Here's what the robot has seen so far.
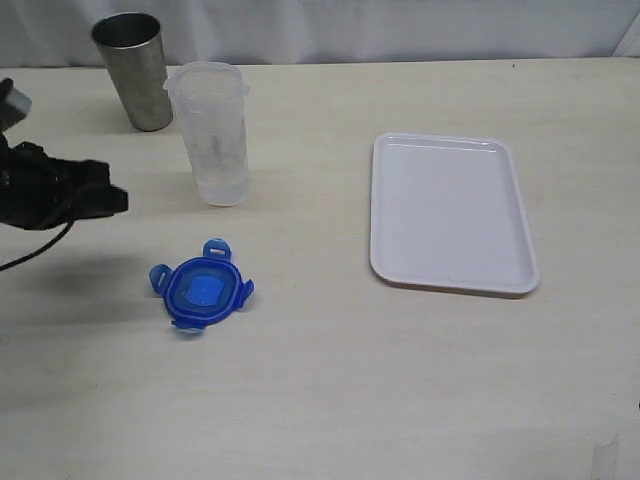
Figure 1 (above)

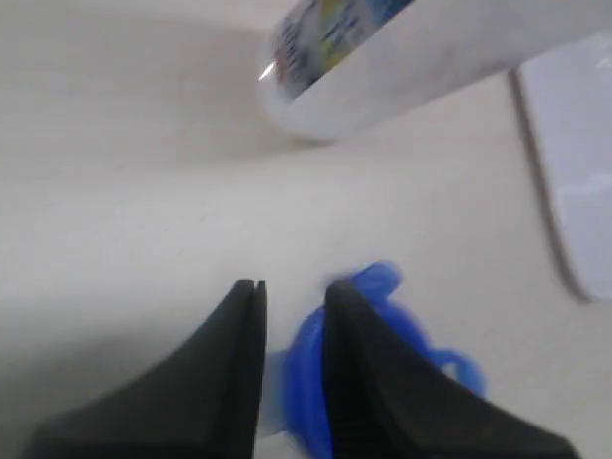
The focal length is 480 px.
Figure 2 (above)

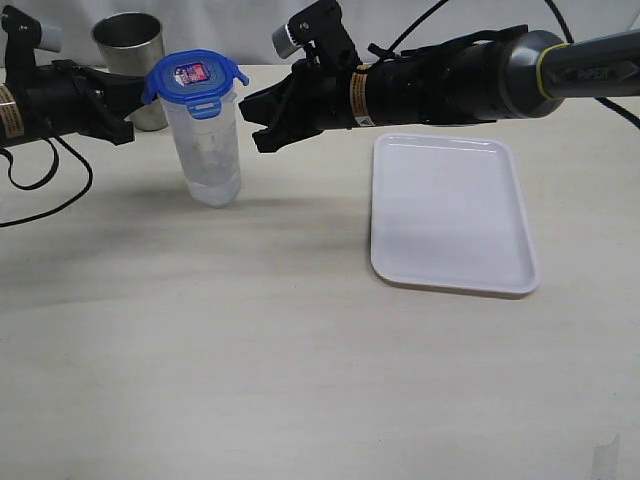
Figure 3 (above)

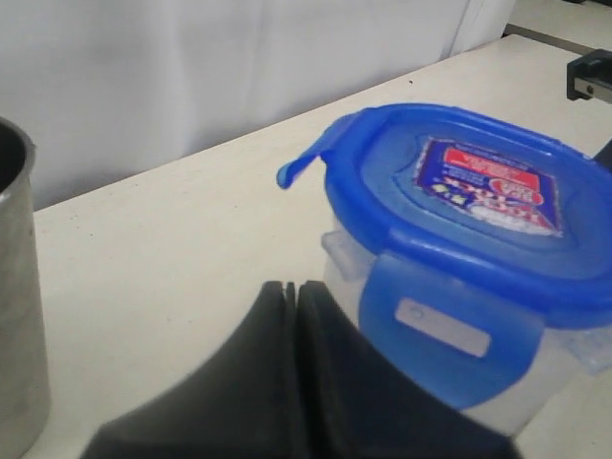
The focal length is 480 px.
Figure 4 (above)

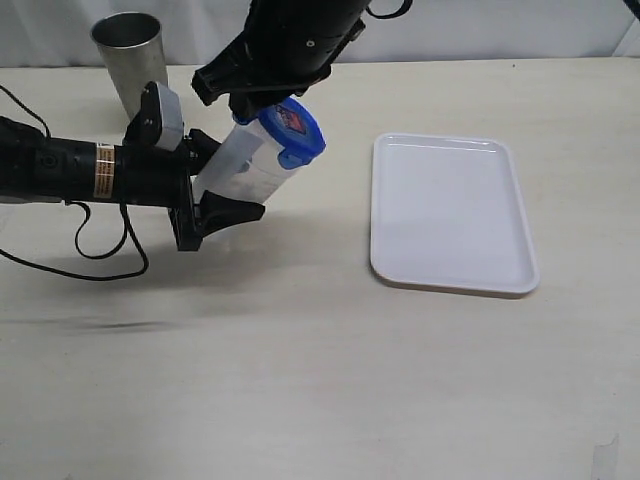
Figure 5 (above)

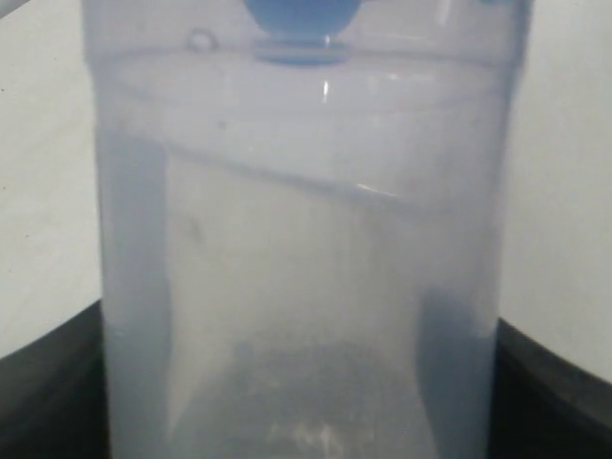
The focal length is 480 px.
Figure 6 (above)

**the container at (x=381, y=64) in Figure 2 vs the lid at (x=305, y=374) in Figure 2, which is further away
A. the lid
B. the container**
A

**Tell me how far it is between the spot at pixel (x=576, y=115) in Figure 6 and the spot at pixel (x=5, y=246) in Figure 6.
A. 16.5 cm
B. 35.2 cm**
B

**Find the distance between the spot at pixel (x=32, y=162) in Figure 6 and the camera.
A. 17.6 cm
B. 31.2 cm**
B

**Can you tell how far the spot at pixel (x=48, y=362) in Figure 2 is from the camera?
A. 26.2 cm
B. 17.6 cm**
B

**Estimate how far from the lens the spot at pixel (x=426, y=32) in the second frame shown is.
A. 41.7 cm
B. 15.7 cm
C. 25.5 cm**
B

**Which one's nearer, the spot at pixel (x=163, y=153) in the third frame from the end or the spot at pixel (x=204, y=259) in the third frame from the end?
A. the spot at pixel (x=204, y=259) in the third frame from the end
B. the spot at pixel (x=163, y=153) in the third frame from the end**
A

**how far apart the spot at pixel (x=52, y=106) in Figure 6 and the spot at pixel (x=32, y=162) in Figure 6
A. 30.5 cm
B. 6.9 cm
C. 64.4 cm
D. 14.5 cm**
B

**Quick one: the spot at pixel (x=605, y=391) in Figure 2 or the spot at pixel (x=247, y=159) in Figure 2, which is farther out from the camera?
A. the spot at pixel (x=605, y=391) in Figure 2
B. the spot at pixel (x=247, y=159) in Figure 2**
A

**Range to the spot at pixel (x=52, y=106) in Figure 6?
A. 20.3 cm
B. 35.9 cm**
B

